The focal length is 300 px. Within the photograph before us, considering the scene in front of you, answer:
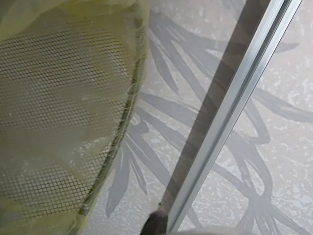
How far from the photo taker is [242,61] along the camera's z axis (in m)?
0.335

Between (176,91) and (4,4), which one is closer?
(4,4)

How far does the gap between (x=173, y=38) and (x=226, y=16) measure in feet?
0.266

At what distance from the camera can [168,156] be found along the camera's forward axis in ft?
1.787

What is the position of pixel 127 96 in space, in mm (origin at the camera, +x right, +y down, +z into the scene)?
(-26, -20, 297)

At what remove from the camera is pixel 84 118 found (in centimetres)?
30.7

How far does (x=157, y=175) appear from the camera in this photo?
0.588 m

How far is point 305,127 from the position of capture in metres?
0.397

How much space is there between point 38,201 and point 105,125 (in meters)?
0.089

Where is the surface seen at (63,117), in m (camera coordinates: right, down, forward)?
(-0.086, -0.001, 0.311)

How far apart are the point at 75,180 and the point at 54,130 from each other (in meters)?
0.050

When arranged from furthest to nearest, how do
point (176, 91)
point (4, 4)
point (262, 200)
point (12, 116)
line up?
1. point (262, 200)
2. point (176, 91)
3. point (12, 116)
4. point (4, 4)

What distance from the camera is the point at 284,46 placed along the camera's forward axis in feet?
1.135

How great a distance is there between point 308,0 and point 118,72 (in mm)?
222

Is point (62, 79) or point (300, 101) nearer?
point (62, 79)

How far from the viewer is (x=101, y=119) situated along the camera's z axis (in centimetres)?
30.6

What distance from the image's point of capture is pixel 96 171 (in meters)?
0.322

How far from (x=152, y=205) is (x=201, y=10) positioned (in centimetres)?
41.6

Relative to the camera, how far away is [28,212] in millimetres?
306

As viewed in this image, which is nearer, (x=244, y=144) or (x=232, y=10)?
(x=232, y=10)

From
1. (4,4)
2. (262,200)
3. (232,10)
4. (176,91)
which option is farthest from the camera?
(262,200)

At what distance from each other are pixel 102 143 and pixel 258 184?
0.992 feet

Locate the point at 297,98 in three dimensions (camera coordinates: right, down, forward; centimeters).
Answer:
(19.2, -2.4, 37.8)
